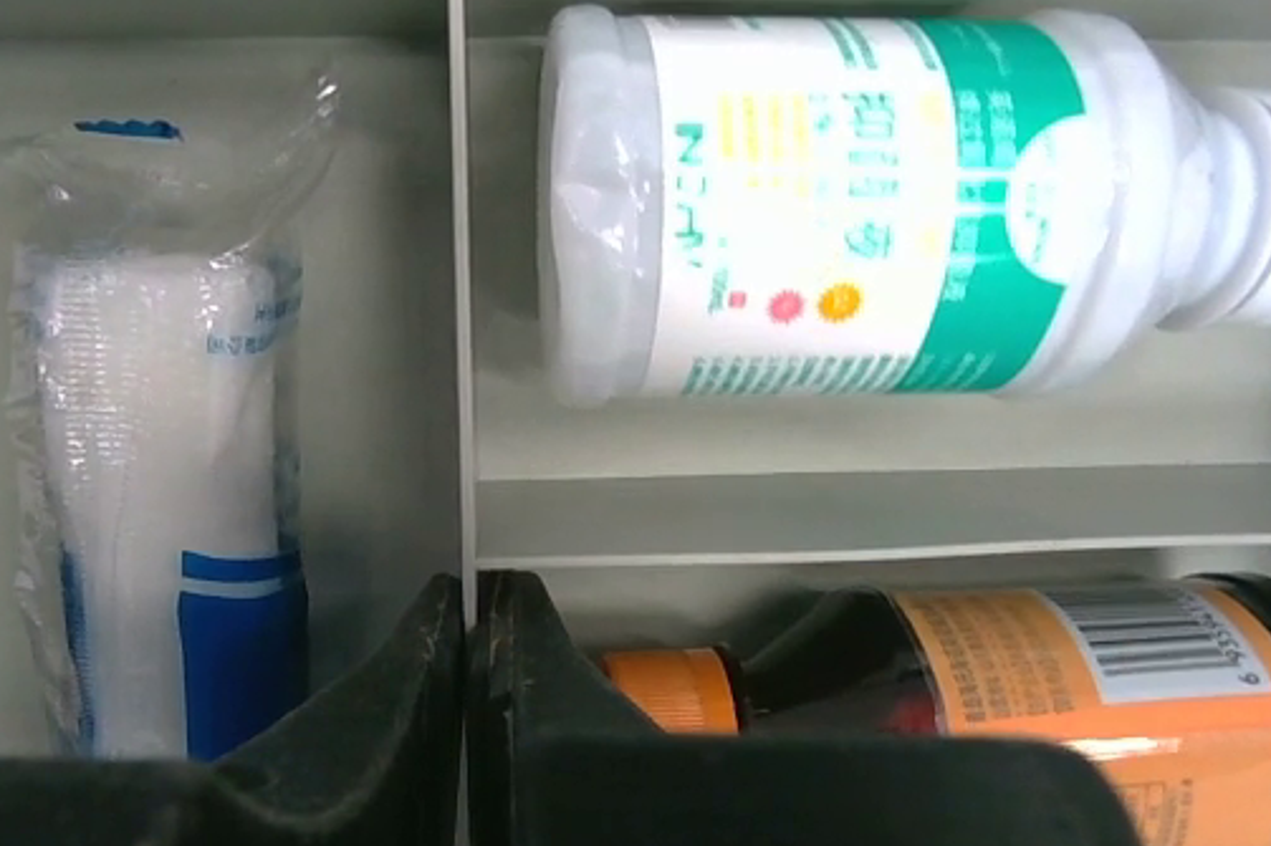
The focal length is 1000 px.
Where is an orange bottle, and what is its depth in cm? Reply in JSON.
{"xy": [1196, 685], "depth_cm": 13.1}
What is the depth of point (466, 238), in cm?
11.3
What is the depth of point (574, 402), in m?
0.117
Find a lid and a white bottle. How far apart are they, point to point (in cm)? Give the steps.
Lid: pixel (678, 685), depth ≈ 14.5 cm
White bottle: pixel (797, 205), depth ≈ 10.2 cm
Offset in the image plane ≈ 5.9 cm
Depth offset = 14.5 − 10.2 = 4.3 cm
Straight-line distance = √(offset in the image plane² + depth offset²) = √(5.9² + 4.3²) = 7.3 cm
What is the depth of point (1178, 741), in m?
0.127
